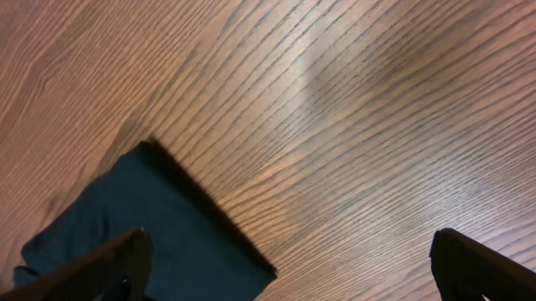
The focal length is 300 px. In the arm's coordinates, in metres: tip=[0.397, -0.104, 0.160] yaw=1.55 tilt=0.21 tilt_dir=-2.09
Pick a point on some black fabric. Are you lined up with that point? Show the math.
Black fabric: at (208, 267)
Where the gripper would land: (328, 111)
Offset right in the picture ≈ -0.117 m
Offset up in the picture ≈ -0.168 m
Picture right, in the arm's axes = (cos(yaw), sin(yaw)) = (cos(1.55), sin(1.55)) = (0.021, 1.000)
Picture up, in the arm's axes = (-sin(yaw), cos(yaw)) = (-1.000, 0.021)
Move = offset right × picture right + offset up × picture up = -0.117 × (0.021, 1.000) + (-0.168) × (-1.000, 0.021) = (0.166, -0.121) m
Target = tip + move = (0.397, -0.104) + (0.166, -0.121) = (0.563, -0.225) m
Length of the move = √(0.166² + (-0.121)²) = 0.205 m
Lined up (within 0.02 m)? 0.205 ≥ 0.02, so no
